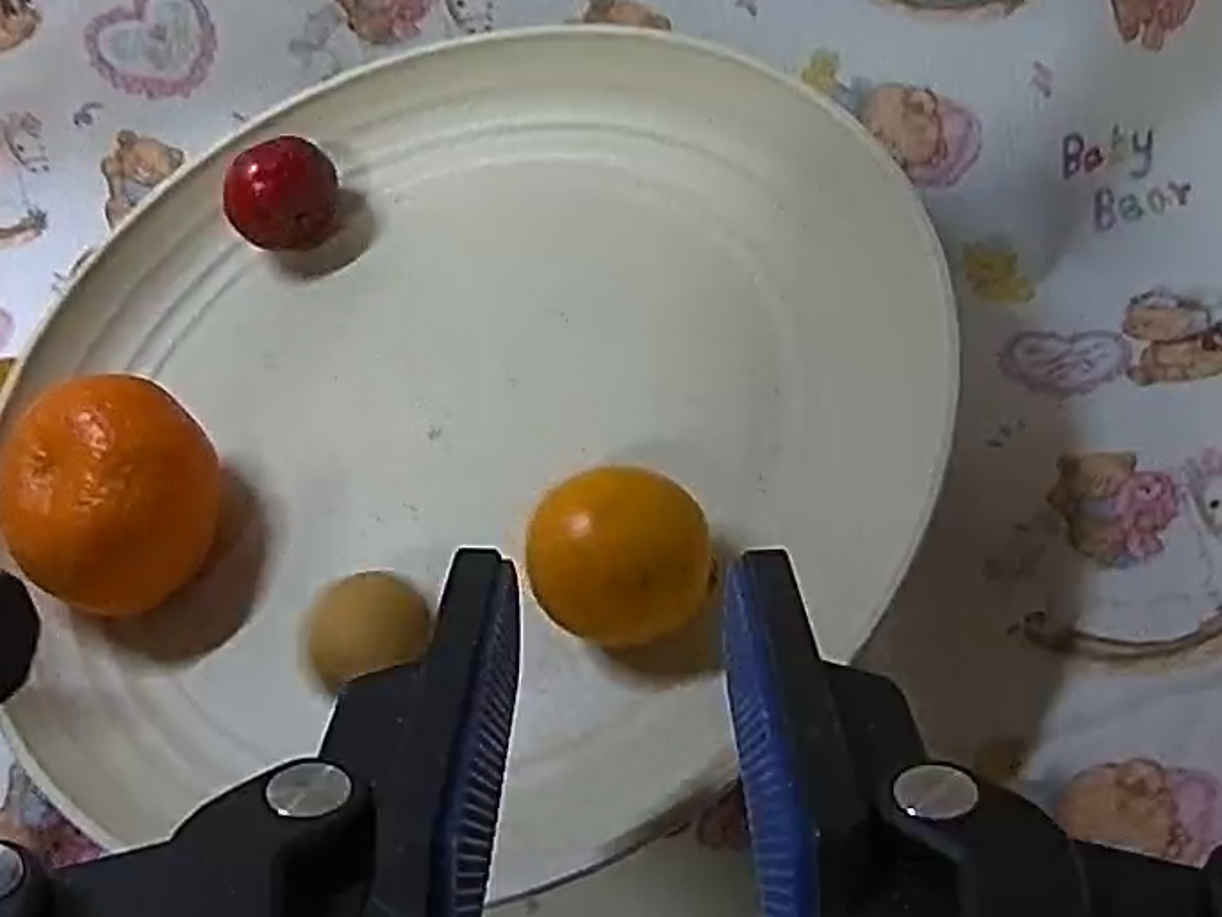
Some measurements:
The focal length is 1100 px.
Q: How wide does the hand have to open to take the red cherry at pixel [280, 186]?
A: 2.6 centimeters
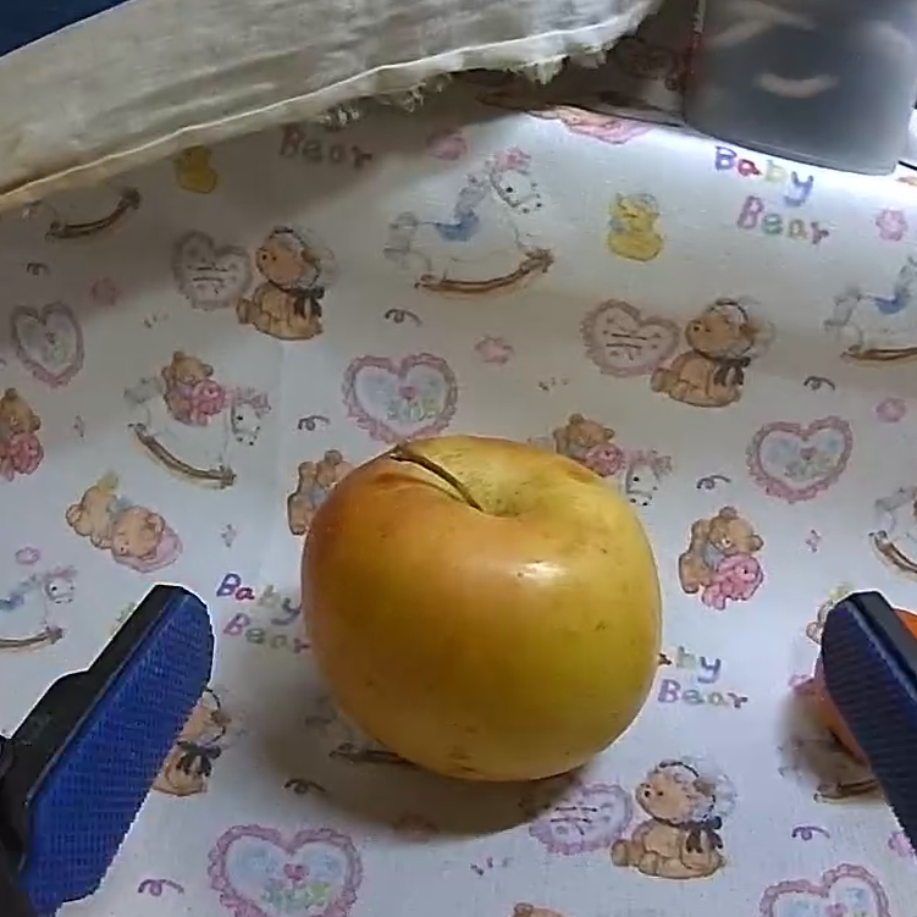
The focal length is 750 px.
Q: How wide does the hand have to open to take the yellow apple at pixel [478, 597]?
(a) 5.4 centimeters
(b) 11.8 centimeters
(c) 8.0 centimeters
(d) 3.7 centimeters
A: (c) 8.0 centimeters
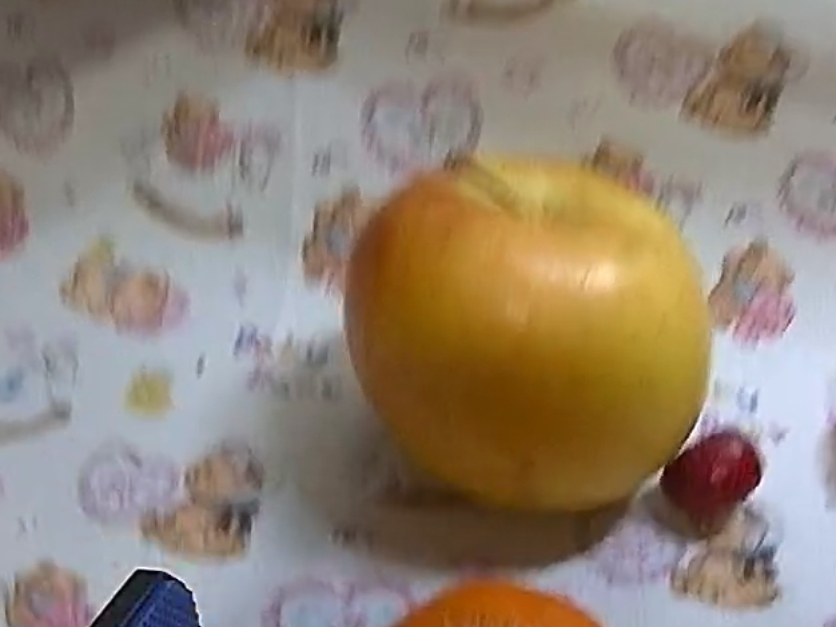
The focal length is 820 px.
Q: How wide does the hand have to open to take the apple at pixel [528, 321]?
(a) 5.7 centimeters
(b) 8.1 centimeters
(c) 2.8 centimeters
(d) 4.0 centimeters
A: (b) 8.1 centimeters
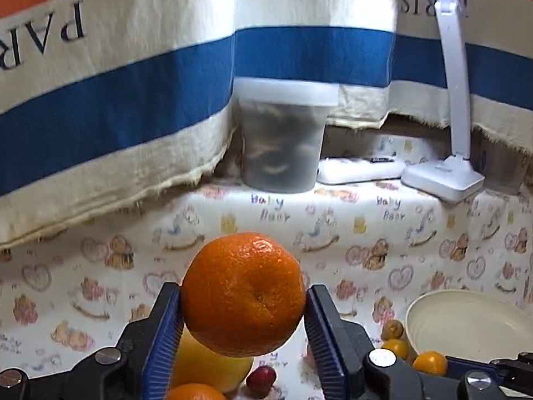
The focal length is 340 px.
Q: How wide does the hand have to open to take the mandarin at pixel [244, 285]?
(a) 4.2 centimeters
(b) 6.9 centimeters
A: (a) 4.2 centimeters
